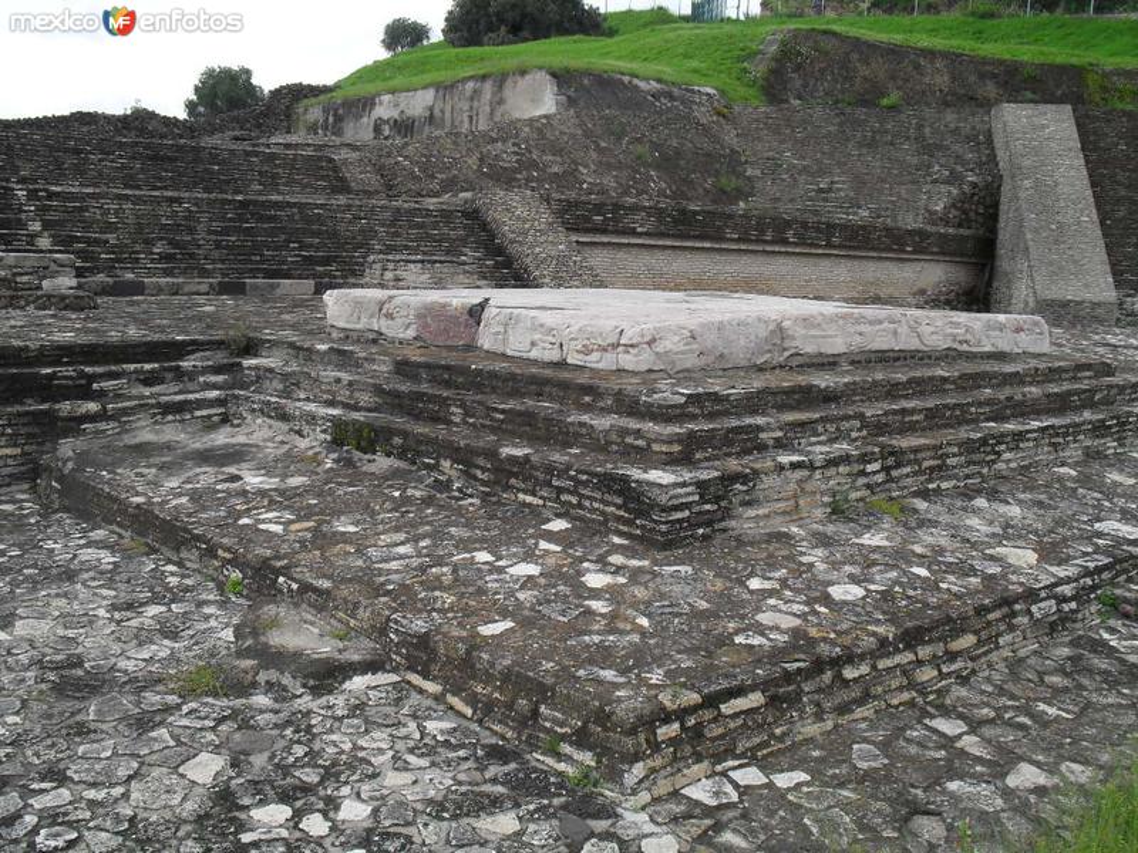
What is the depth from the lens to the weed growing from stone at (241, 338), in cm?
581.4
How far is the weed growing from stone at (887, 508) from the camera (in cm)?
392.0
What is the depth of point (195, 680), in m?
2.619
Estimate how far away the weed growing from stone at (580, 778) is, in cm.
218.4
